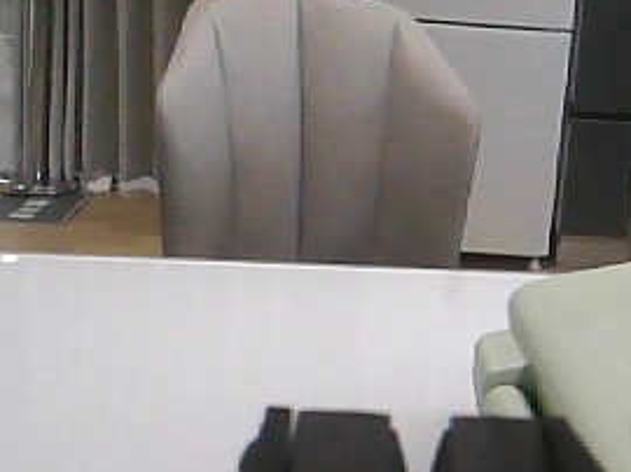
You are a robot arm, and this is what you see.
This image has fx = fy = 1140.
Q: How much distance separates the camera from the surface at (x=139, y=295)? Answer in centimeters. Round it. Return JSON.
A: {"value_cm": 85}
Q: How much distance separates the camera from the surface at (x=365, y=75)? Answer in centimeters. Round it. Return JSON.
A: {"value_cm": 178}
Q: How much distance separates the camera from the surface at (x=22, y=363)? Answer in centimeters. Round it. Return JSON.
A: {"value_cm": 72}
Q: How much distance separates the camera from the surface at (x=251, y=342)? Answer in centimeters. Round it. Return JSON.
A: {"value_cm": 77}
